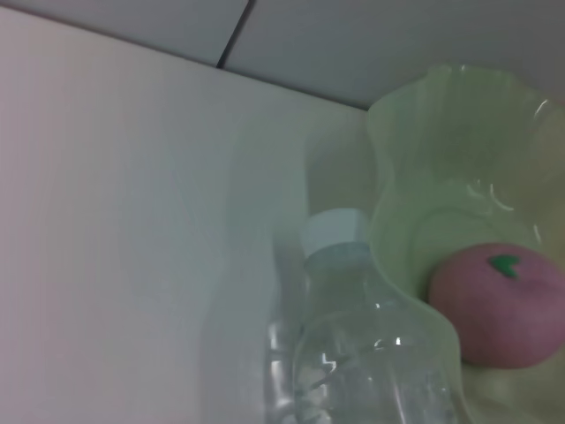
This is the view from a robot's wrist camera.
depth reading for the surface at <266, 313>: 247 mm
the surface at <482, 304> depth value: 270 mm
the surface at <461, 161> camera range: 327 mm
depth of the surface at <65, 124>: 246 mm
measured depth of the surface at <316, 202>: 287 mm
lens-to-surface at <31, 248> distance: 216 mm
the surface at <335, 127> distance from the surface at <482, 304>: 128 mm
distance from camera to the surface at <335, 127>: 319 mm
